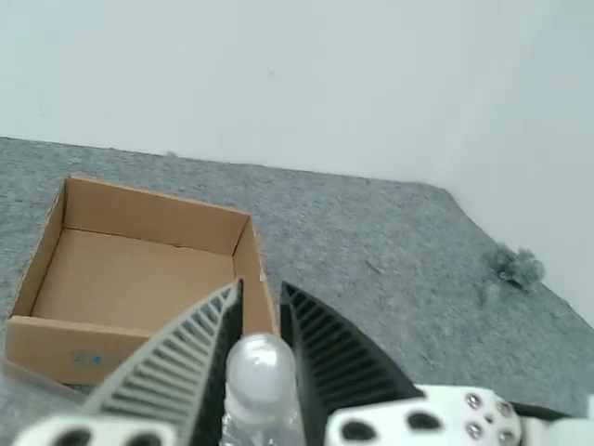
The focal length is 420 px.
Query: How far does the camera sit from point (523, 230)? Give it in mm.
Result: 739
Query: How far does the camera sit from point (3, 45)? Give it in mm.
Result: 450
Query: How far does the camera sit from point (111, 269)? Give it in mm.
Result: 418
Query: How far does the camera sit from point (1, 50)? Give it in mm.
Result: 452
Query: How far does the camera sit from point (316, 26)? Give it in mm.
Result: 568
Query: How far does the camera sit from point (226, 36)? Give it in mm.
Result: 531
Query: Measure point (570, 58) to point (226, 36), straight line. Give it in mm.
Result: 537
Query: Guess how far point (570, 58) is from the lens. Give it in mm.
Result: 659
